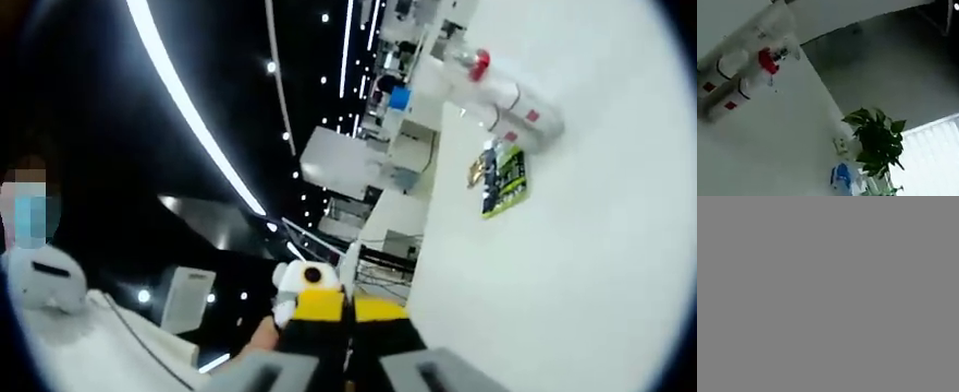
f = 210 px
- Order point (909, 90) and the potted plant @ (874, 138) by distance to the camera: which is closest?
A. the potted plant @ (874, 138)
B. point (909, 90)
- A
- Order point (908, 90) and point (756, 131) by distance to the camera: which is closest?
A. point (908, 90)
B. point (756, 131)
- B
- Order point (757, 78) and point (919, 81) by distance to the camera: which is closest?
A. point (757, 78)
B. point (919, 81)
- A
